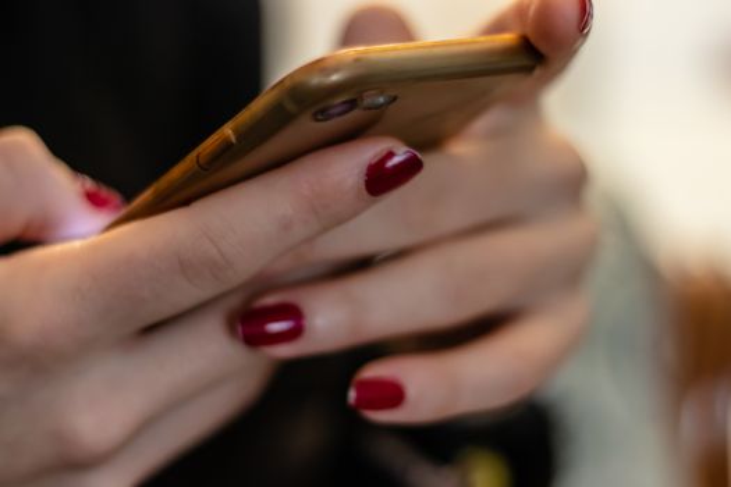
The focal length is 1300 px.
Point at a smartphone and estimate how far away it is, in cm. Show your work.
Position in the image: (348, 109)
Edges: (110, 226), (532, 46)
Size in pixels = √((532 − 110)² + (226 − 46)²) = 459 px
Real size ≈ 9.3 cm
Distance = focal length × real size / size in pixels = 1300 × 9.3 / 459 = 26.3 cm
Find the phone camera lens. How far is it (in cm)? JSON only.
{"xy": [334, 110], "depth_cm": 25.6}
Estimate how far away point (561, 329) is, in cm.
37.7
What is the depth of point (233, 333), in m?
0.322
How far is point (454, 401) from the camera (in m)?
0.351
